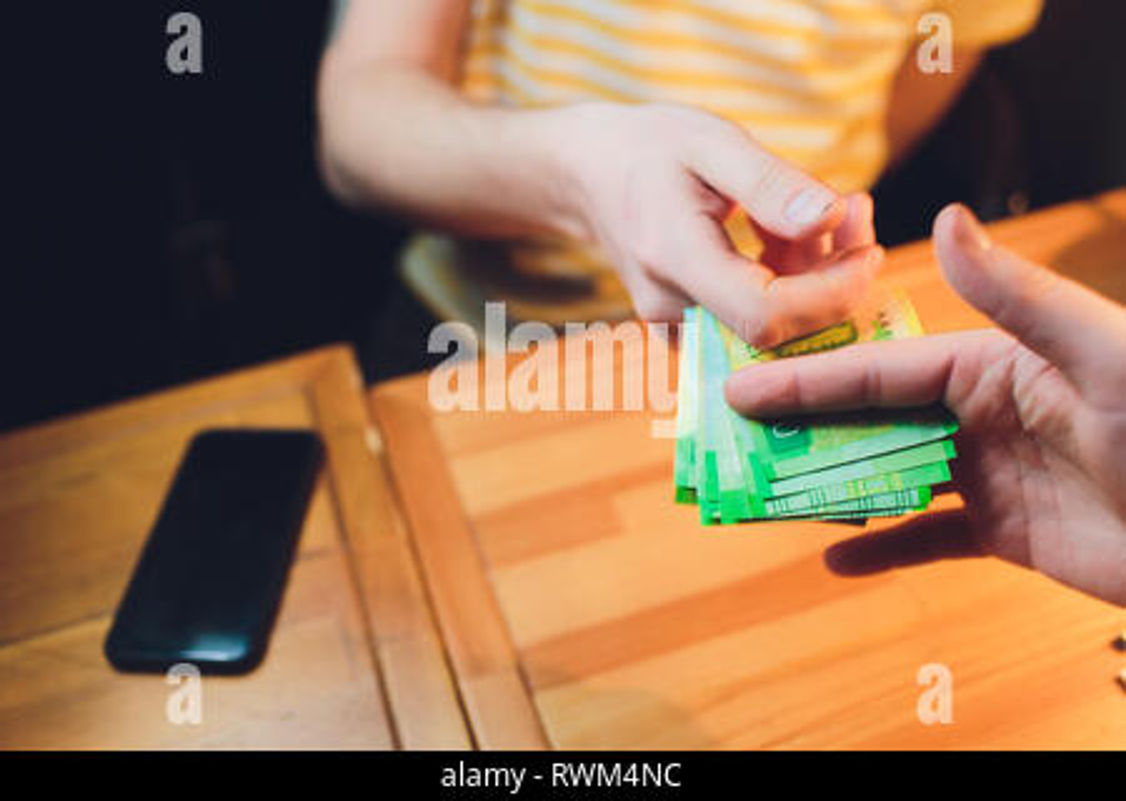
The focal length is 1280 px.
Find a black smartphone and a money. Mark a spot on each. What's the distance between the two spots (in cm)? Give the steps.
Black smartphone: pixel (218, 554), depth ~ 57.4 cm
Money: pixel (801, 444), depth ~ 48.4 cm
Offset across the image ~ 25.0 cm
Depth offset = 57.4 - 48.4 = 9.0 cm
Straight-line distance = sqrt(offset across the image**2 + depth offset**2) = sqrt(25.0**2 + 9.0**2) = 26.6 cm
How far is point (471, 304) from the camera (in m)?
0.773
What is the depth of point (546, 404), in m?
0.637
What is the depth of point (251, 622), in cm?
54.8
